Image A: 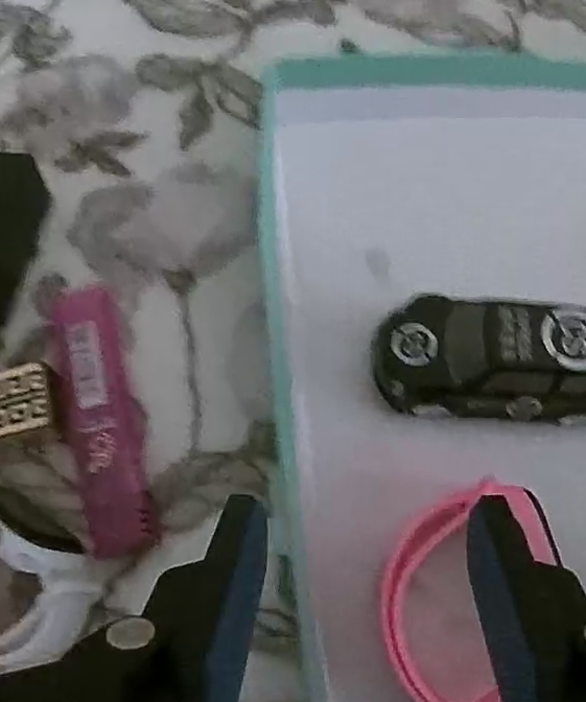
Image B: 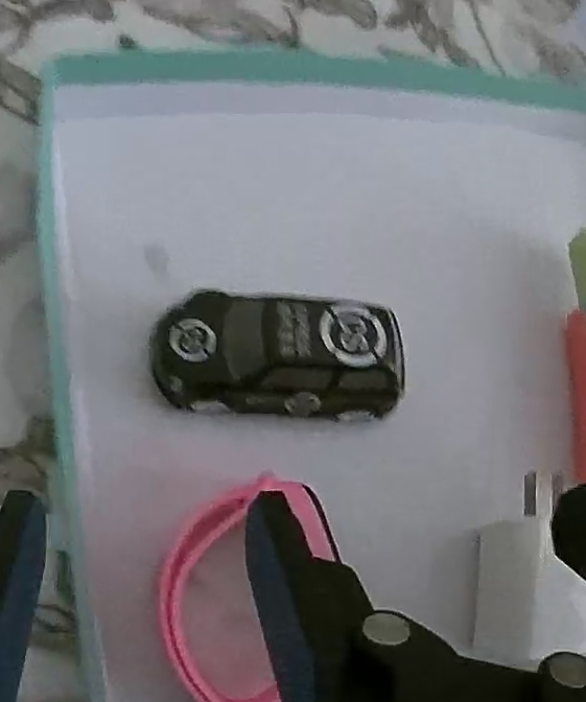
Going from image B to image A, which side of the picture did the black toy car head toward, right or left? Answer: Right.
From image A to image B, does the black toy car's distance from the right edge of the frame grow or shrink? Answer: Grow.
